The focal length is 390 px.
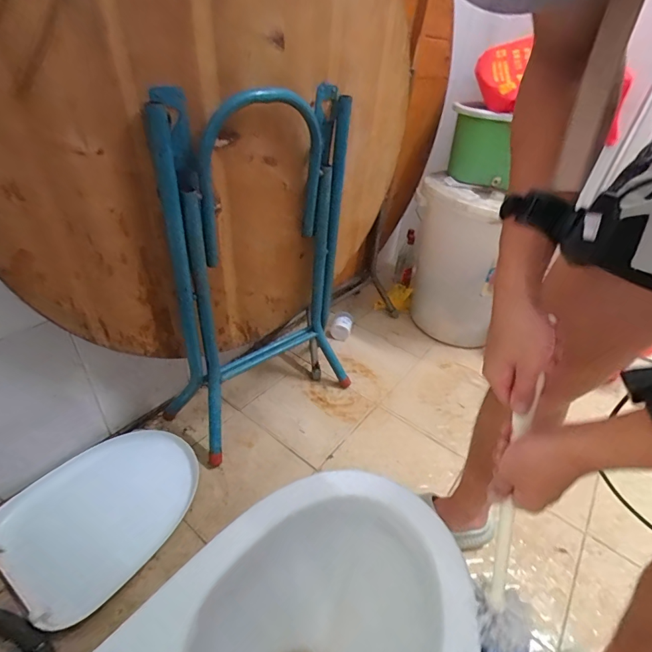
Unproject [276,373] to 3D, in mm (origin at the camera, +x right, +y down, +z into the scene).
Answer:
(-175, 170, 1372)

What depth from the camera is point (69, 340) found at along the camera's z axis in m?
0.893

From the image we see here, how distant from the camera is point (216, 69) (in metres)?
0.647

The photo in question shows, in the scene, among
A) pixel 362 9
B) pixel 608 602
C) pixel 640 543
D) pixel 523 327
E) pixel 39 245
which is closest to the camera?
pixel 523 327

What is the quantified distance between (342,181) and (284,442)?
74.3 centimetres

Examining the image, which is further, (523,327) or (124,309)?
(124,309)

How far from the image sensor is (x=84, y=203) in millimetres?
664

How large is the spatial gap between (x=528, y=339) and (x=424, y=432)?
87.3cm

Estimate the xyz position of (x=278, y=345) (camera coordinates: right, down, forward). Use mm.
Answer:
(-141, 57, 1159)

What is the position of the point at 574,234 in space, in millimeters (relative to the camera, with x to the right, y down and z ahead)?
(251, -93, 392)

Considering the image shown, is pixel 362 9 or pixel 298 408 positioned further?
pixel 298 408

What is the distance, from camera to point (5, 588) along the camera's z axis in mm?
785

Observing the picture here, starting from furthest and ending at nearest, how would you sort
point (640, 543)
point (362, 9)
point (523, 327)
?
point (640, 543)
point (362, 9)
point (523, 327)

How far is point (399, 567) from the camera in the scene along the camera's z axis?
2.037ft

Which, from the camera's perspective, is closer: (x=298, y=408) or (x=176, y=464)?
(x=176, y=464)

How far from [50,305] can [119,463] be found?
501 millimetres

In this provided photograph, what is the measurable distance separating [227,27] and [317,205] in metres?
0.420

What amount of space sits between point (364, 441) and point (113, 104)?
0.993 m

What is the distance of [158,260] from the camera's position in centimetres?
88.4

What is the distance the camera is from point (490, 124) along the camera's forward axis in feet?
4.461

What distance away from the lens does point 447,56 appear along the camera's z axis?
54.35 inches

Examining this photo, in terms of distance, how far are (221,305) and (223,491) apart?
481 mm

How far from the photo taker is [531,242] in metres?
0.399
